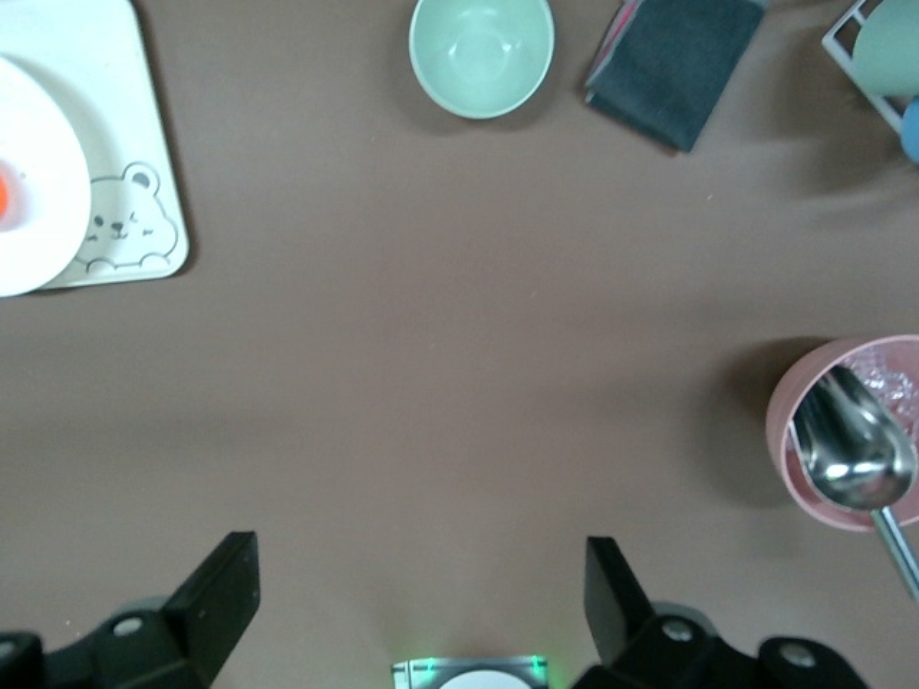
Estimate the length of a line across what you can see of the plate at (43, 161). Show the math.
Actual span ≈ 18.1 cm
Opposite edges: (45, 92), (45, 282)
Span in pixels = 282 − 92 = 190 px
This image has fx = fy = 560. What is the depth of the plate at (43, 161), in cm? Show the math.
Distance from the camera = focal length × actual span ÷ span in pixels = 560 × 18.1 ÷ 190 = 53.3 cm
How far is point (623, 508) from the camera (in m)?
0.632
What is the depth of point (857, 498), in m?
0.538
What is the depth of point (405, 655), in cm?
68.5
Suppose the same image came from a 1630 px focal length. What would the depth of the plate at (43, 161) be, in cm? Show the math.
Distance from the camera = focal length × actual span ÷ span in pixels = 1630 × 18.1 ÷ 190 = 155.3 cm
